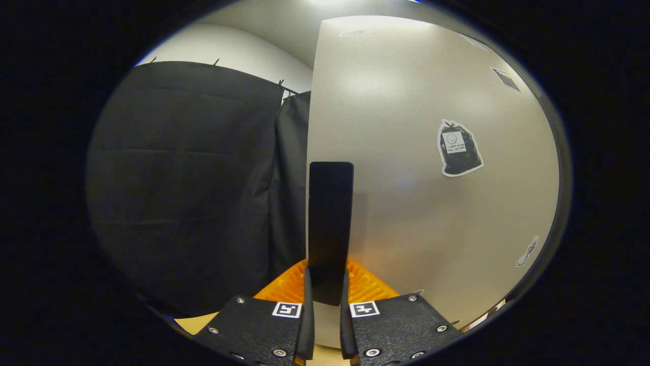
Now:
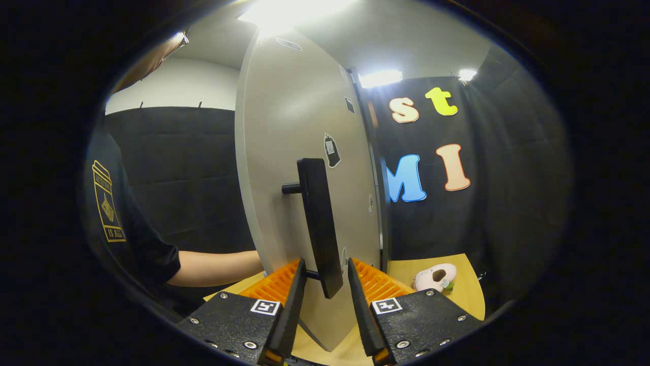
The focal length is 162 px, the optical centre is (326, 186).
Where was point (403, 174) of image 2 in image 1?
hidden
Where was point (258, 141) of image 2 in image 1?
moved
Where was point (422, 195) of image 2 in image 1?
hidden
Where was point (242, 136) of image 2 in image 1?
moved
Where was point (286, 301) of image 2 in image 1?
on the gripper
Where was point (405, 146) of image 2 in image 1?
hidden
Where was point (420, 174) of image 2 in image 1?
hidden
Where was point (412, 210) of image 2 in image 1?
hidden
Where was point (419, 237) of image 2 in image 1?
hidden
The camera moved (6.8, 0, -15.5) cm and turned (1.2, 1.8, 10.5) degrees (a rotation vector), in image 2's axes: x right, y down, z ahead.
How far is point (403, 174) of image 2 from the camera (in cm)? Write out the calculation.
In image 1: hidden, so can't triangulate
Estimated depth: about 81.5 cm
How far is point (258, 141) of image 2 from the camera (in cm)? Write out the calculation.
In image 1: it moved, so can't triangulate
Estimated depth: about 11.2 cm
